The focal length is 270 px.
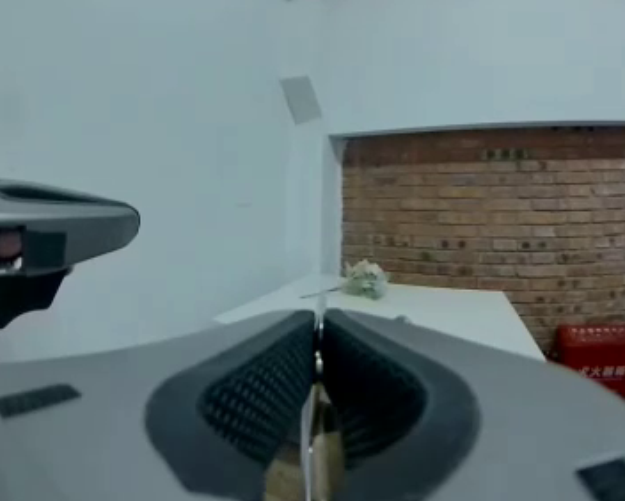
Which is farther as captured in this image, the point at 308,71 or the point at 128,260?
the point at 308,71

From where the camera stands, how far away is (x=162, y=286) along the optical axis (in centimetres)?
66.7

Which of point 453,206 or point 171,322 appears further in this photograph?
point 453,206

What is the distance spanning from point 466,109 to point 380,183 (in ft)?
1.724

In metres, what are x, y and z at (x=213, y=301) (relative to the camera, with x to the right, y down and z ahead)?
(-0.312, 0.169, 0.849)

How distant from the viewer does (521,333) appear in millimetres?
592

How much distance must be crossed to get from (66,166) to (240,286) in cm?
66.7

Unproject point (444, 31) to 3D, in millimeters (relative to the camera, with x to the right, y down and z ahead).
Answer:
(613, -950, 860)

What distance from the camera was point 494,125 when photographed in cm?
89.8

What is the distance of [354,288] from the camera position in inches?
37.34

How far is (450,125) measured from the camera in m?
0.956

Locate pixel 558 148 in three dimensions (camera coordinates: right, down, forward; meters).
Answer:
(1.109, -0.386, 0.880)

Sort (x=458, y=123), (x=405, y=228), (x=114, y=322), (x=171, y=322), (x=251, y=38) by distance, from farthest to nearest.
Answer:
(x=405, y=228) → (x=458, y=123) → (x=251, y=38) → (x=171, y=322) → (x=114, y=322)

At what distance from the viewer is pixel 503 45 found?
772 mm

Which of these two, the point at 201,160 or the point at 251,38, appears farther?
the point at 251,38

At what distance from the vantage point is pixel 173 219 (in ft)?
2.202

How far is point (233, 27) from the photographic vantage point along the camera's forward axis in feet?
2.349

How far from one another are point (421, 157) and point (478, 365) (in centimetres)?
127.3

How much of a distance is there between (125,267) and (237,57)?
2.538ft

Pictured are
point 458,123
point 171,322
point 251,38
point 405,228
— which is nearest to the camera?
point 171,322

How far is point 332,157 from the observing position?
125.5 cm

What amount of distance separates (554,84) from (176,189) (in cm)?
146.4

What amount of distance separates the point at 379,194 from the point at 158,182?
986mm
